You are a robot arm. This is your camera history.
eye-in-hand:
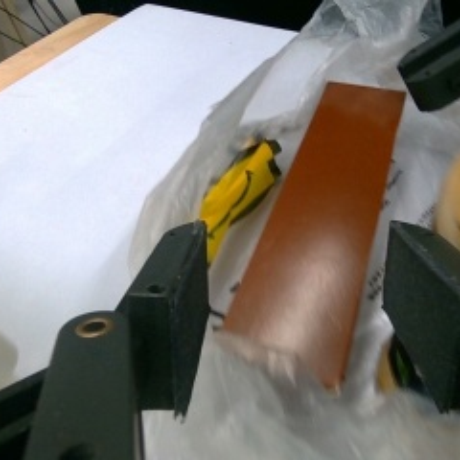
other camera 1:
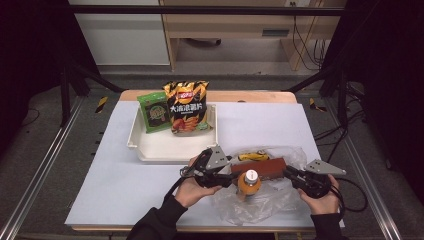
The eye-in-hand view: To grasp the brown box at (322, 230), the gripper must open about 4.6 centimeters.
